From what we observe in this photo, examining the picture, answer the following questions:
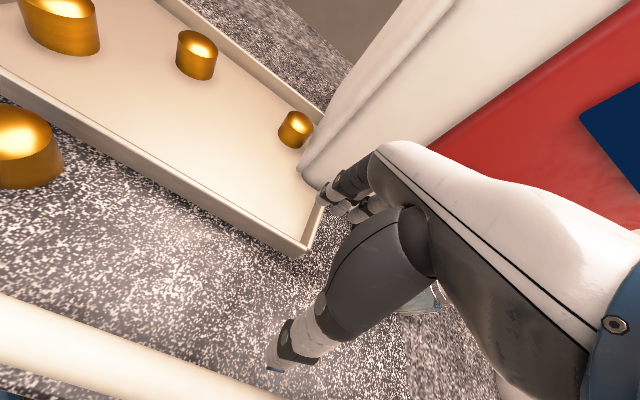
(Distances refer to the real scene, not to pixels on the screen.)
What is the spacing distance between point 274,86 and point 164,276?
522 millimetres

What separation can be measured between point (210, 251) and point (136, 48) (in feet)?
1.443

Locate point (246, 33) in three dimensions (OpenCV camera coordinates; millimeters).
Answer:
(-230, -521, 732)

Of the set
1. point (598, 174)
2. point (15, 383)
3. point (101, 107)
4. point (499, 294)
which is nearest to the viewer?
point (499, 294)

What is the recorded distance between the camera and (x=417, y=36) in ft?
1.005

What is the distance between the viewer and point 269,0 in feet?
3.039

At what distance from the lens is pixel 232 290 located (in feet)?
1.228

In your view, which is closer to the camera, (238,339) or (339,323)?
(339,323)

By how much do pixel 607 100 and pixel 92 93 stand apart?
723mm

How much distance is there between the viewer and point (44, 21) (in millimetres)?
345

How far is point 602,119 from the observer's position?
28.6cm

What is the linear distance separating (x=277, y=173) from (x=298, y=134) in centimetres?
10.7

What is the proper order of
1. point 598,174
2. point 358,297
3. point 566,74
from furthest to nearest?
point 598,174 → point 566,74 → point 358,297

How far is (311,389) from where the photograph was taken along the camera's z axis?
371mm

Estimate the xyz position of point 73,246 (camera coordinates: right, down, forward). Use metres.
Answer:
(-0.314, 0.059, 0.298)

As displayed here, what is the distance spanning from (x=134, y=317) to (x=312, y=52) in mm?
985

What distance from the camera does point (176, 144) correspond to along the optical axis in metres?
0.421

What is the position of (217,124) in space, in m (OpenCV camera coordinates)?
(-0.216, -0.159, 0.491)

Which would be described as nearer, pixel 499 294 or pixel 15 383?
pixel 499 294

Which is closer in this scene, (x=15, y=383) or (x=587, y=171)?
(x=15, y=383)

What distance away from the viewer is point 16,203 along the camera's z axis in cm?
28.7

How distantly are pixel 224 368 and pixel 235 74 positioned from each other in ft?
2.037

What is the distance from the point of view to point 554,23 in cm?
25.9
